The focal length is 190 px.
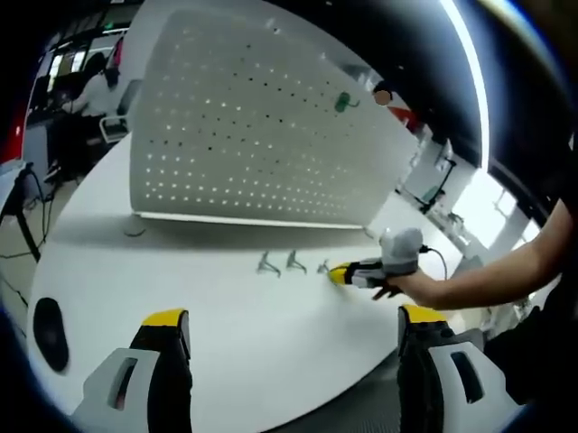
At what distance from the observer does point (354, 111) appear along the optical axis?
34.1cm

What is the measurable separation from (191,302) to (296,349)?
0.539ft

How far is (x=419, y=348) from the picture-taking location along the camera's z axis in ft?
0.186

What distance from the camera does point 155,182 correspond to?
0.268 meters

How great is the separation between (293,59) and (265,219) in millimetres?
340

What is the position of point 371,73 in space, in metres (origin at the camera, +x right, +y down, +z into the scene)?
(1.270, -2.353, 2.186)

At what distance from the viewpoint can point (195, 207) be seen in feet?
1.112

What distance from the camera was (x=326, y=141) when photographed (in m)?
0.366

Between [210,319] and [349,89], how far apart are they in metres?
0.458

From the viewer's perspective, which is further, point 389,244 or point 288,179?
point 288,179

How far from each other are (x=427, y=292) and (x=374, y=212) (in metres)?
0.431

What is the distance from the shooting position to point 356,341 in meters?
0.274

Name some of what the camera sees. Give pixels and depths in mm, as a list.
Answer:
- white table [208,298]: 243 mm
- white perforated mounting plate [253,126]: 288 mm

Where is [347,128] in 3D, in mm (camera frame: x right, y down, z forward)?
(118, -197, 364)

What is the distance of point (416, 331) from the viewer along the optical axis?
0.224ft

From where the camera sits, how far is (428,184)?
3943 millimetres

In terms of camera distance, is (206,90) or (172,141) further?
(172,141)

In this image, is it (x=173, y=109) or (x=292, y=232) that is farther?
(x=292, y=232)
